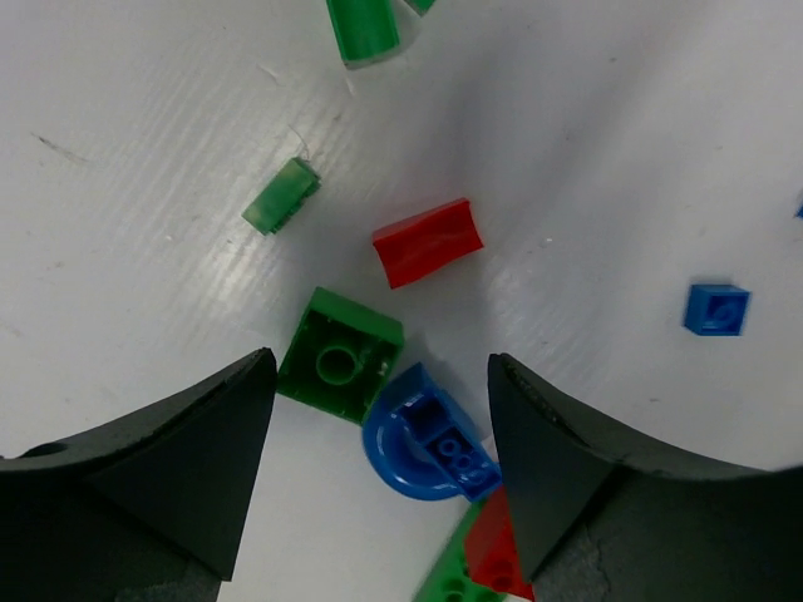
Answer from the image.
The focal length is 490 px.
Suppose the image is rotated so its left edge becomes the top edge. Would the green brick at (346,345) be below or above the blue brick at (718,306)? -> above
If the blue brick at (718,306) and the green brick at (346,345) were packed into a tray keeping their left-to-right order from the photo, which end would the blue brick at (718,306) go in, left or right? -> right
